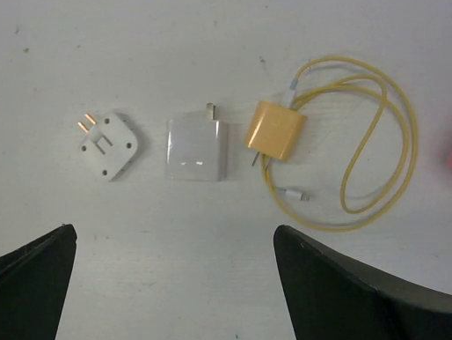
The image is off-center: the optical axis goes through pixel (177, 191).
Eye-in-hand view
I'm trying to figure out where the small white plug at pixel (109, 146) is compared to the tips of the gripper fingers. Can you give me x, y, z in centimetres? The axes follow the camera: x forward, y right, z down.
(21.0, -6.9, -6.4)
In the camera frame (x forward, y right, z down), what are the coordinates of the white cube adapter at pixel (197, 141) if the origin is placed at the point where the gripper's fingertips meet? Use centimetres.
(16.8, 1.9, -6.4)
